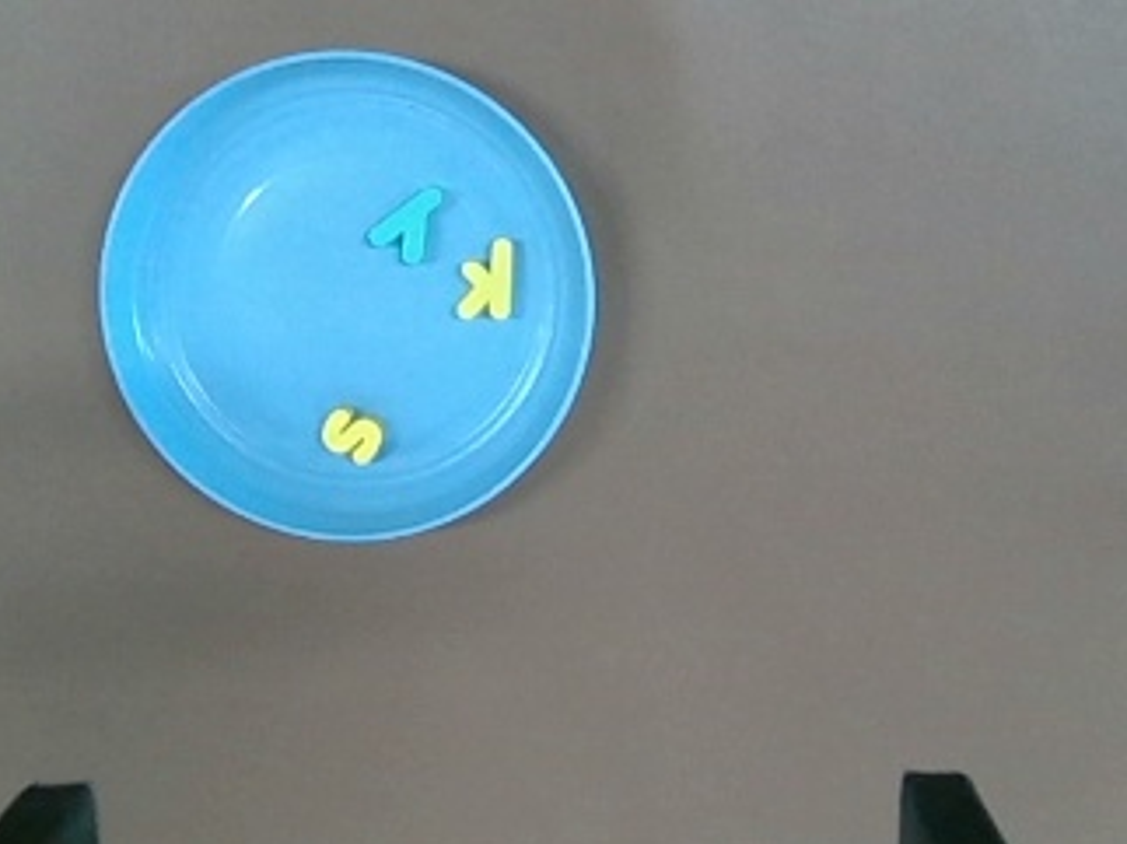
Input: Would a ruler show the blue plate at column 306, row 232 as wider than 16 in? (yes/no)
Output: No.
